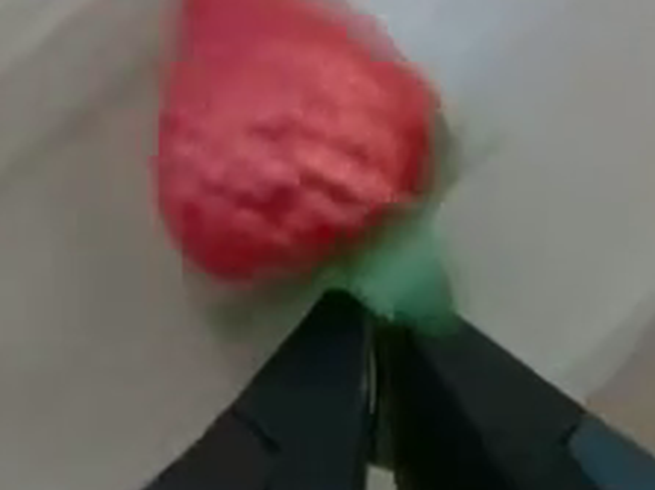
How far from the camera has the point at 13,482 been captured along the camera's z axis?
4.53 inches

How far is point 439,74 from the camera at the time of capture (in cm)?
12.5

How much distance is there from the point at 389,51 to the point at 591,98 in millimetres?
31

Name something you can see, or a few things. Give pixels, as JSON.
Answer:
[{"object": "red strawberry", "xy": [286, 154]}]

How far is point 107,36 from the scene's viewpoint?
11.1 centimetres

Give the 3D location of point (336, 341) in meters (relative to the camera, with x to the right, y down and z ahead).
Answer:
(0.001, 0.009, 0.091)

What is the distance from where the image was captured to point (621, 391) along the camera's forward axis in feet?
0.464

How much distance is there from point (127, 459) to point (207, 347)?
0.017 metres

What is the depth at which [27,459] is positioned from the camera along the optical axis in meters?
0.115

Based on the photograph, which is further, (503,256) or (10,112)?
(503,256)

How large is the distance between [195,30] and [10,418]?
0.167ft

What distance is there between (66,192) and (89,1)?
0.023m

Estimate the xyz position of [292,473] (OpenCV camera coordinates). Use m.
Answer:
(-0.002, 0.015, 0.065)

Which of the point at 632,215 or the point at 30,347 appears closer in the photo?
the point at 30,347

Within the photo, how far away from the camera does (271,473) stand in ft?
0.214

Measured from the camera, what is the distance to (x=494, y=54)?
0.127m

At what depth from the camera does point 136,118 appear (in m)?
0.113

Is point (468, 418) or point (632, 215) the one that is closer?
point (468, 418)
